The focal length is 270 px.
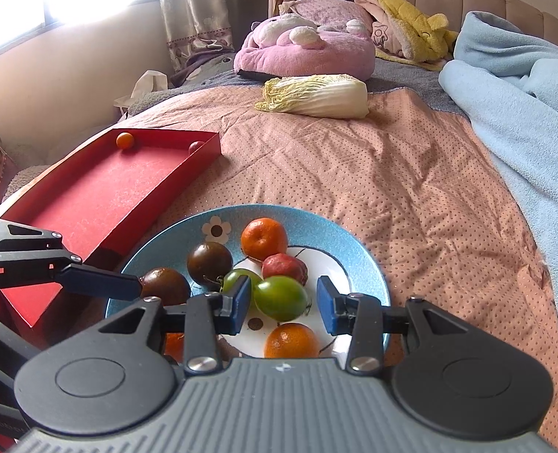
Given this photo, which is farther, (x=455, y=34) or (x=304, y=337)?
(x=455, y=34)

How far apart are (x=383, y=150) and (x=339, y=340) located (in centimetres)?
25.6

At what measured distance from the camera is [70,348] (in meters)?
0.05

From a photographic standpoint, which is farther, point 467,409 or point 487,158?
point 487,158

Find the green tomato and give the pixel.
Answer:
[281,298]

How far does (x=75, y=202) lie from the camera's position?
307 millimetres

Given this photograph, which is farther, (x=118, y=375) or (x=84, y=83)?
(x=84, y=83)

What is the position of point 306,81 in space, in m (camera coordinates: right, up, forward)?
(0.047, 0.251, 0.427)

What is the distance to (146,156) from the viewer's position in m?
0.39

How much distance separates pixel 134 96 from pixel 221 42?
58.4cm

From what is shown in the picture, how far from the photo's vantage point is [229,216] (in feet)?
0.83

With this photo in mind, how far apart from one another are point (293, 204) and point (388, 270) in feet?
0.39

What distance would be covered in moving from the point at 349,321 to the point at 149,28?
69.62 inches

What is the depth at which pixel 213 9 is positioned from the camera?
3.851 ft

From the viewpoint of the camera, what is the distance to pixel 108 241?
0.21 m

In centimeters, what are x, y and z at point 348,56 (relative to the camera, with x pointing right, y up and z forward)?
(14.7, 36.2, 49.1)

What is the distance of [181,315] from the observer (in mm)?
93

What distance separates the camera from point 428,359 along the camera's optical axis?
52 mm
